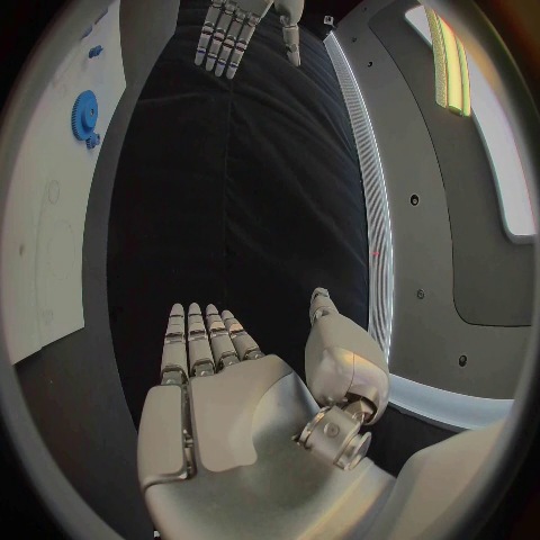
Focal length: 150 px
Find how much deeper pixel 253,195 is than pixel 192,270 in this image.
13.5 cm.
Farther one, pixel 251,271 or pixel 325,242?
Pixel 325,242.
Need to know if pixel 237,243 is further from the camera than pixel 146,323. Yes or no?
Yes.
